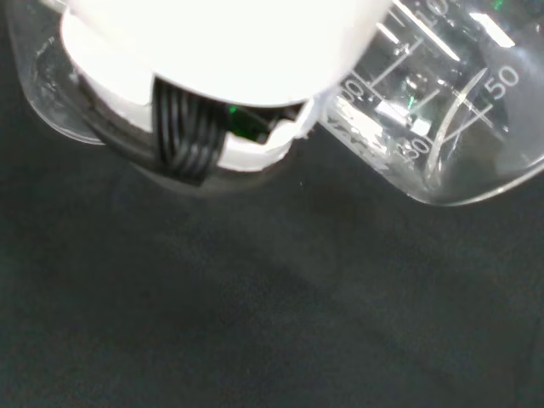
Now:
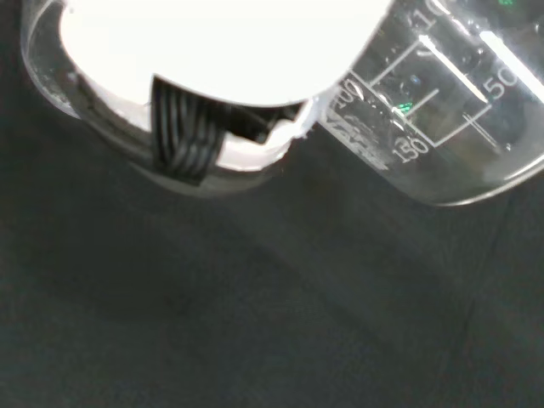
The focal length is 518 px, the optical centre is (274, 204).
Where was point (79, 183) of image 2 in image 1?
[82, 205]
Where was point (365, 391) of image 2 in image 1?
out of view
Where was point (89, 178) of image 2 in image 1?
[92, 200]
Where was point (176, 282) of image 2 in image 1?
[189, 307]
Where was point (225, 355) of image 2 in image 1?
[249, 388]
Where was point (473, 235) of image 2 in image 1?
[528, 245]
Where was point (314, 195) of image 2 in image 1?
[337, 208]
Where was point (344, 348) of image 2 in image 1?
[388, 378]
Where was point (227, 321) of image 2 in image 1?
[249, 349]
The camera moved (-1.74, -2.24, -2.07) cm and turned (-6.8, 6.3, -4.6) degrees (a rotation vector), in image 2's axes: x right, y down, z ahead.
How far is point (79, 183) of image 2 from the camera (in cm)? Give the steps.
Same point in image 1: (82, 205)
Lens distortion: small
Without the rotation = (82, 205) rotated by (6.8, -6.3, 4.6) degrees = (15, 123)
Disparity in x = 15 - 79 = -64 px
Pixels from centre = 15 - 274 = -259 px
Depth = (focal length × move right - pixels from centre × move ahead) / disparity = (518 × (-1.74) - (-259) × (-2.07)) / (-64) = (-901.32 - 536.13) / (-64) = -1437.45 / (-64) = 22.5 cm
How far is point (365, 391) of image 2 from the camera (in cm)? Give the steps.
Same point in image 1: out of view, so can't triangulate
Depth by eye ≈ 28.6 cm
